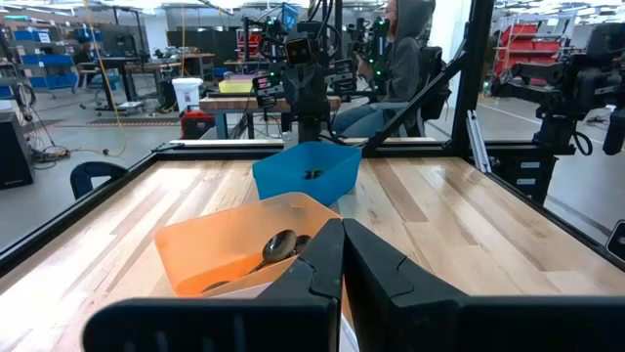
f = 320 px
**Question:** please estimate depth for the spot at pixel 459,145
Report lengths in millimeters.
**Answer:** about 755 mm

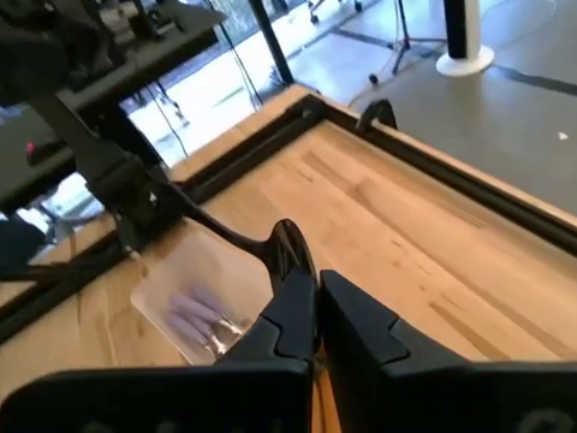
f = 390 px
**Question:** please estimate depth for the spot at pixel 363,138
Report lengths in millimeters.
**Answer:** about 648 mm

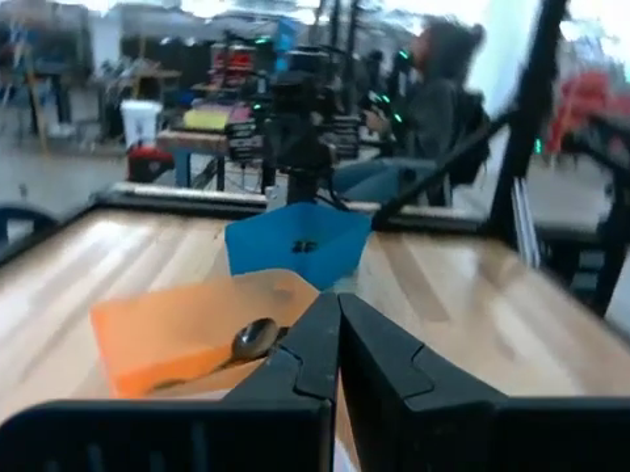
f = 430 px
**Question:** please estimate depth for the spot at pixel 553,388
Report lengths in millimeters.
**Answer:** about 397 mm

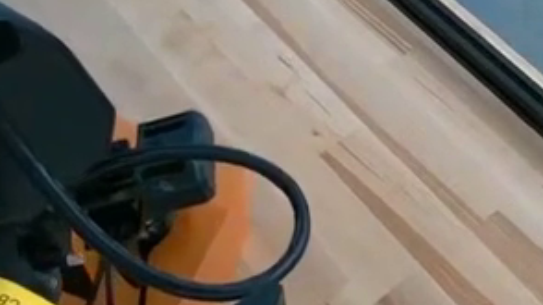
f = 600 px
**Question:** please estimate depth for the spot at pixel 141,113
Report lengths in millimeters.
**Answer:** about 487 mm

